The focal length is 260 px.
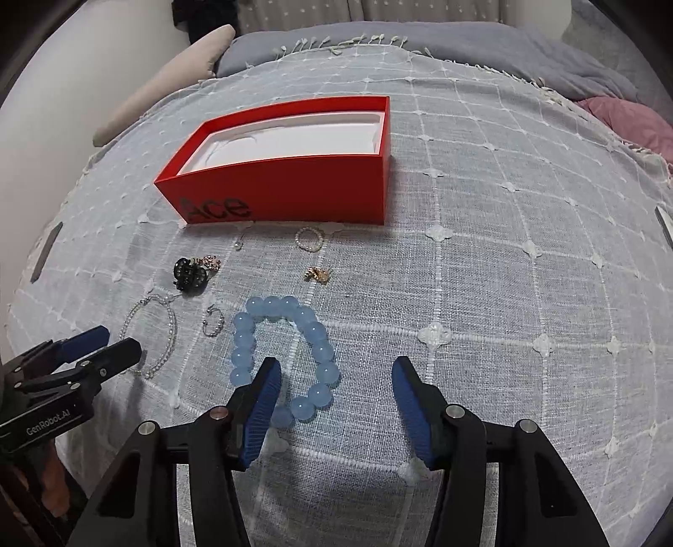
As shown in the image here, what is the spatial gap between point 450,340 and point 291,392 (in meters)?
0.087

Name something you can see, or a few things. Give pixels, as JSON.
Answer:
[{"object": "blue bead bracelet", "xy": [282, 357]}]

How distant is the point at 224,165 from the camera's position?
0.457 feet

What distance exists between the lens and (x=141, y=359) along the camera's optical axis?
146 mm

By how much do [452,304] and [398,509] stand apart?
0.112m

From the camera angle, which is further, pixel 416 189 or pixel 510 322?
pixel 416 189

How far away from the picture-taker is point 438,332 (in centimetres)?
12.8

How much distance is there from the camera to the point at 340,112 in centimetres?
17.2

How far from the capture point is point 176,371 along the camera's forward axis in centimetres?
13.9

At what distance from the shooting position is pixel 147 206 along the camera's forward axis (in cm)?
23.4

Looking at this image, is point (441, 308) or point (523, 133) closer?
point (441, 308)

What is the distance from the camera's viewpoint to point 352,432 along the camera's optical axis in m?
0.112

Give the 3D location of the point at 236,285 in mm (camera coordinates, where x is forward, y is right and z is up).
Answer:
(163, -67, 7)

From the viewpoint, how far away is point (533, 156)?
193 mm

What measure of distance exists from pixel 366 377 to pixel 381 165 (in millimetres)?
110

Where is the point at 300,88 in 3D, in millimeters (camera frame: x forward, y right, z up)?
(335, -63, 353)

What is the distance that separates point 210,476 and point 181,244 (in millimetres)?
199

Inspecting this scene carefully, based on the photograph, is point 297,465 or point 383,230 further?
point 383,230
